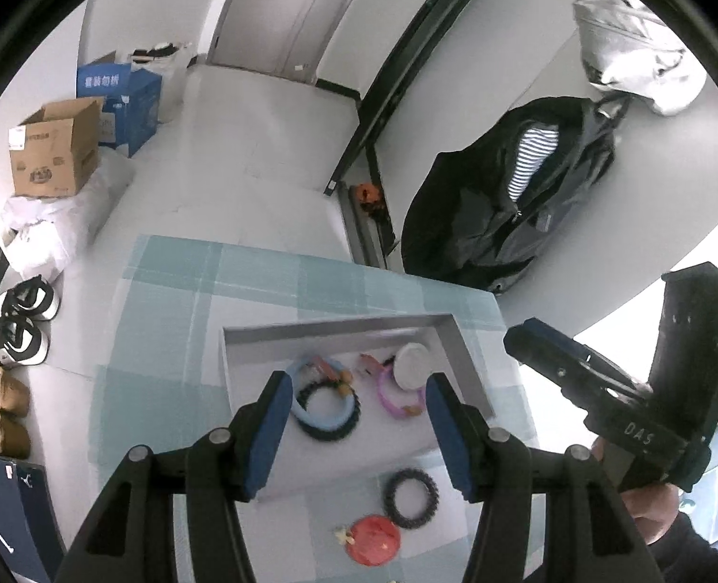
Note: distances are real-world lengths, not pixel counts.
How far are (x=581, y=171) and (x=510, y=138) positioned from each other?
147mm

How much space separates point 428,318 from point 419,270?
0.31m

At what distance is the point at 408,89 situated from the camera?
1.08m

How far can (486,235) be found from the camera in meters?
0.42

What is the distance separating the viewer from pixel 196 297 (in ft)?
0.68

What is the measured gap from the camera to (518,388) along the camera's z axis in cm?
31.1

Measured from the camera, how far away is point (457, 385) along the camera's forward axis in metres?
0.23

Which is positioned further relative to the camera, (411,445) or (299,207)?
(299,207)

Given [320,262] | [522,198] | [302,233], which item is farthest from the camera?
[302,233]

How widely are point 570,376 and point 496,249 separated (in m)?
0.35

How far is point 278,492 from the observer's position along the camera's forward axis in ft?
0.51

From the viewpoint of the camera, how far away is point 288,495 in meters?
0.16

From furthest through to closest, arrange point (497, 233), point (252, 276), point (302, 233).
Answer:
point (302, 233)
point (497, 233)
point (252, 276)

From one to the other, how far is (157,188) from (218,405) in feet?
2.92

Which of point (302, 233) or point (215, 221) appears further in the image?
point (302, 233)

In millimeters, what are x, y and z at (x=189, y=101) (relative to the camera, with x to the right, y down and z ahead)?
(-875, -1011, 1087)

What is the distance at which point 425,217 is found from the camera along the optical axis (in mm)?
525

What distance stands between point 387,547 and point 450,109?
107.7 centimetres

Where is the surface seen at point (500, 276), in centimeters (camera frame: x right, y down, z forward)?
(22.6, -2.7, 42.7)

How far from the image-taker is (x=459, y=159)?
19.47 inches

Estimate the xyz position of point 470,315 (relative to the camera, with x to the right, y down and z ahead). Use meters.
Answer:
(0.139, 0.029, 0.344)

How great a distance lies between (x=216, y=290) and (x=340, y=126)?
62.88 inches

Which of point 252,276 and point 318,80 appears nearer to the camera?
point 252,276
